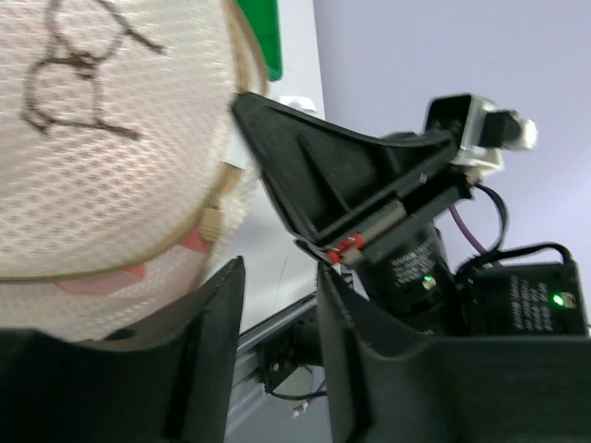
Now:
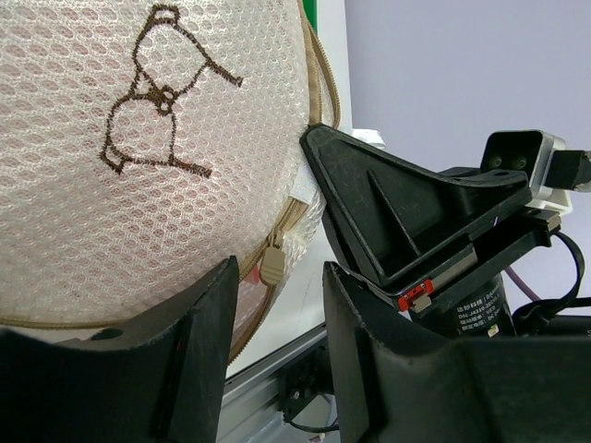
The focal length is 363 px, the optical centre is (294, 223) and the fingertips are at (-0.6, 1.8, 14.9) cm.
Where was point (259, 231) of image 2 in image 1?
[194, 192]
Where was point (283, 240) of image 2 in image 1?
[222, 202]
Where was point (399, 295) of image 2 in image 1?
[330, 249]
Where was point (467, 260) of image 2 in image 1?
[395, 215]
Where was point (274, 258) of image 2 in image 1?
[213, 218]
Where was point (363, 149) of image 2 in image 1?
[292, 115]
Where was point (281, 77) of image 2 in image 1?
[204, 46]
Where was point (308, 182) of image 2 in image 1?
[242, 148]
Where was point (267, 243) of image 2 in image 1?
[205, 204]
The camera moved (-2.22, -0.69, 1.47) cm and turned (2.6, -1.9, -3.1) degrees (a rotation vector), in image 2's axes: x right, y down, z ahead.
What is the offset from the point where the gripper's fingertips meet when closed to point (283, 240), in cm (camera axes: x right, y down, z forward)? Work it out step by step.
Same point in image 1: (222, 202)
Lens distortion: small
With the camera's turn undone = (222, 202) rotated by (-2.6, 1.9, 3.1) degrees = (235, 215)
Shift in x = 235 - 283 = -48 px
Pixels from centre = 235 - 294 = -59 px
Depth = (focal length * move right - pixels from centre * move ahead) / shift = (363 * (-2.22) - (-59) * 1.47) / (-48) = (-805.86 - (-86.73)) / (-48) = -719.13 / (-48) = 15.0 cm
Right of the camera = (x - centre x) * depth / focal length = (283 - 294) * 15.0 / 363 = -0.5 cm
Down from the camera = (y - centre y) * depth / focal length = (240 - 223) * 15.0 / 363 = 0.7 cm
Offset = (right, down, depth) - fingertips = (-0.5, 0.7, 15.0) - (-0.6, 1.8, 14.9) = (0.1, -1.1, 0.1) cm
Between the fingers? maybe
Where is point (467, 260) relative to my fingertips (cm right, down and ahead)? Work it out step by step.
Same point in image 1: (395, 215)
Lens distortion: small
With the camera's turn undone = (395, 215) rotated by (-2.6, 1.9, 3.1) degrees = (408, 237)
Shift in x = 408 - 467 = -59 px
Pixels from centre = 408 - 294 = 114 px
Depth = (focal length * move right - pixels from centre * move ahead) / shift = (363 * (-2.22) - 114 * 1.47) / (-59) = (-805.86 - 167.58) / (-59) = -973.44 / (-59) = 16.5 cm
Right of the camera = (x - centre x) * depth / focal length = (467 - 294) * 16.5 / 363 = 7.9 cm
Down from the camera = (y - centre y) * depth / focal length = (260 - 223) * 16.5 / 363 = 1.7 cm
Offset = (right, down, depth) - fingertips = (7.9, 1.7, 16.5) - (-0.6, 1.8, 14.9) = (8.5, -0.1, 1.6) cm
Between the fingers? no
